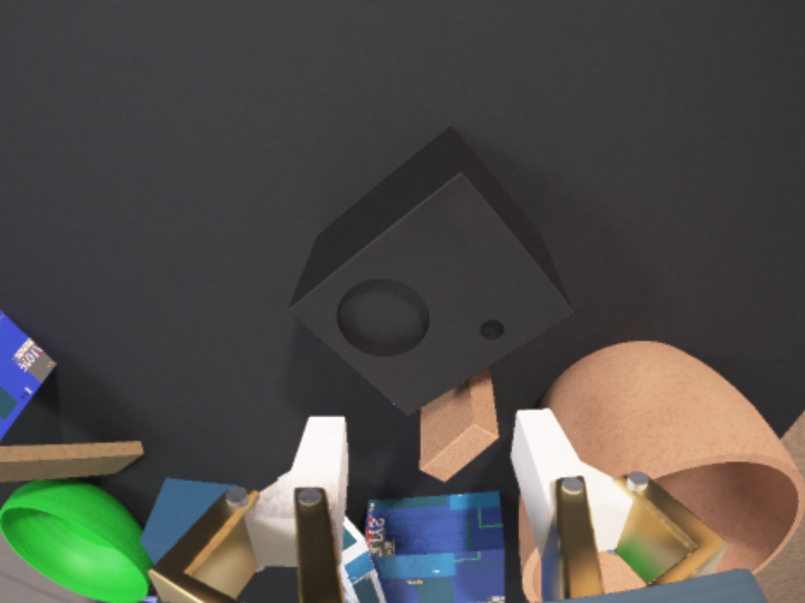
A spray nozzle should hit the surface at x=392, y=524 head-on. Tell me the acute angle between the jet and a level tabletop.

around 0 degrees

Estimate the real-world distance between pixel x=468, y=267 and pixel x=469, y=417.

around 7.2 cm

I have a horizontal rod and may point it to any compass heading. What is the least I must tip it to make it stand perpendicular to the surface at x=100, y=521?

around 7 degrees

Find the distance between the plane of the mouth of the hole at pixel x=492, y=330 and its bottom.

around 0.4 cm

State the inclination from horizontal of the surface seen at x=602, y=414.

around 83 degrees

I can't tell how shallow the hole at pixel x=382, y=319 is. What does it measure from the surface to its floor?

around 0.5 cm

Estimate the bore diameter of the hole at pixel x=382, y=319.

around 3.2 cm

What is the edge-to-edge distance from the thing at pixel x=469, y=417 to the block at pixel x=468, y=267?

around 2.0 cm

